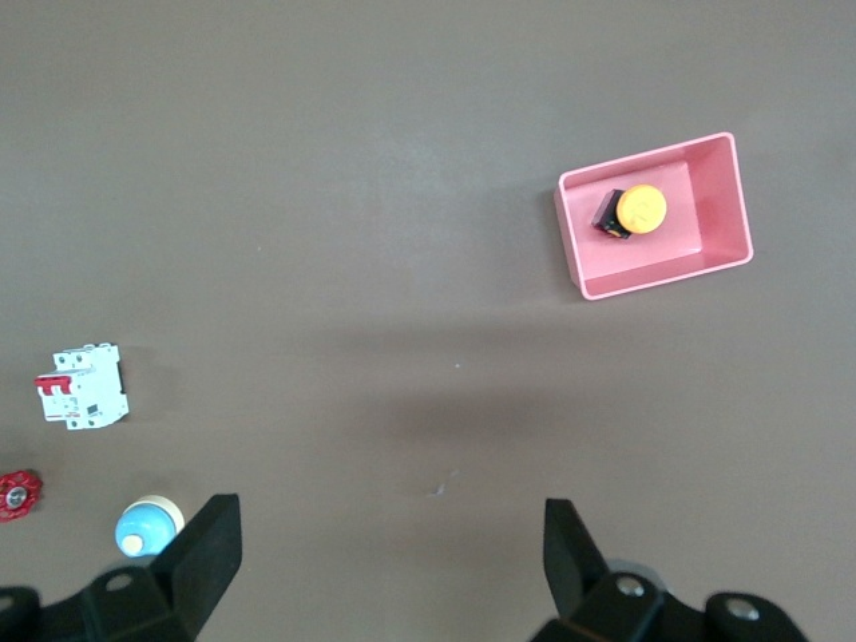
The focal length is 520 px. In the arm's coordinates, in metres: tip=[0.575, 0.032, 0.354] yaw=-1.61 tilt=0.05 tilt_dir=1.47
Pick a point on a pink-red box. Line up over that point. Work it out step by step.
Pink-red box: at (702, 237)
Where the gripper would land: (435, 342)
Error right in the image ≈ 0.257 m
Error up in the image ≈ 0.099 m
Image right, in the arm's axes = (cos(yaw), sin(yaw)) = (cos(-1.61), sin(-1.61)) = (-0.039, -0.999)
Image up, in the arm's axes = (-sin(yaw), cos(yaw)) = (0.999, -0.039)
Move = error right * image right + error up * image up = 0.257 * (-0.039, -0.999) + 0.099 * (0.999, -0.039) = (0.089, -0.261) m
Goal = tip + move = (0.575, 0.032) + (0.089, -0.261) = (0.664, -0.229) m
Distance to move = sqrt(0.089^2 + (-0.261)^2) = 0.276 m
Lined up before moving (within 0.02 m)? 0.276 >= 0.02, so no
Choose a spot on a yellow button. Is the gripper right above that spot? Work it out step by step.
Yellow button: at (639, 210)
Where the gripper would land: (435, 342)
Error right in the image ≈ 0.170 m
Error up in the image ≈ 0.118 m
Image right, in the arm's axes = (cos(yaw), sin(yaw)) = (cos(-1.61), sin(-1.61)) = (-0.039, -0.999)
Image up, in the arm's axes = (-sin(yaw), cos(yaw)) = (0.999, -0.039)
Move = error right * image right + error up * image up = 0.170 * (-0.039, -0.999) + 0.118 * (0.999, -0.039) = (0.111, -0.174) m
Goal = tip + move = (0.575, 0.032) + (0.111, -0.174) = (0.686, -0.142) m
Distance to move = sqrt(0.111^2 + (-0.174)^2) = 0.206 m
Lined up (within 0.02 m)? 0.206 >= 0.02, so no
